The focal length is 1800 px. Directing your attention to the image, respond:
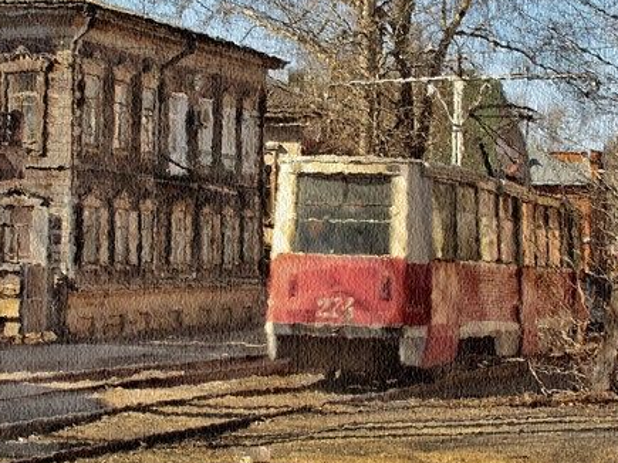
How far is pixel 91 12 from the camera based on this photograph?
39.2 m

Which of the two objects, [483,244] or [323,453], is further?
[483,244]

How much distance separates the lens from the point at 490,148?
74.7 meters

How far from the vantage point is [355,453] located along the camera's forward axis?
15293mm

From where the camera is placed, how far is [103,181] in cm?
4124

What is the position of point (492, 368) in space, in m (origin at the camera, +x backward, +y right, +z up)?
(-27.92, 2.83, -2.12)

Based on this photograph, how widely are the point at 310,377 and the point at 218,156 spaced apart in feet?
72.3

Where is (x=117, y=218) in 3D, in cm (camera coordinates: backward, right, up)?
(-4198, -450, 32)

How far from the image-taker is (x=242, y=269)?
49692 mm

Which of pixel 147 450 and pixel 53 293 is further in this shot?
pixel 53 293

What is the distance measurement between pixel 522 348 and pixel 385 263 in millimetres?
5507

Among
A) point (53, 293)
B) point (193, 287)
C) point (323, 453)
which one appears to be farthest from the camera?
point (193, 287)

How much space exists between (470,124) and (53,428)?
162 ft

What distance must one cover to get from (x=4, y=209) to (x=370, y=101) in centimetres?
897

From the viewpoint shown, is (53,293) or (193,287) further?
(193,287)

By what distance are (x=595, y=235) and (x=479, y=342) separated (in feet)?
9.50

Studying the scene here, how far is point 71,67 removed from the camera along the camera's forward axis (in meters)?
39.5

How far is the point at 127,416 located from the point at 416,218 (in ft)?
16.8

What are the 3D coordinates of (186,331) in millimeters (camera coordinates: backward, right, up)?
(-44469, -3027, -2480)

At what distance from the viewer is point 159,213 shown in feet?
146

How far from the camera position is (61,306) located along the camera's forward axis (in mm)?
37566

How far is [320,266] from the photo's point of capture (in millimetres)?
23000

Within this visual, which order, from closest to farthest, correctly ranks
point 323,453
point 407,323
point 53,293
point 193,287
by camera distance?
1. point 323,453
2. point 407,323
3. point 53,293
4. point 193,287
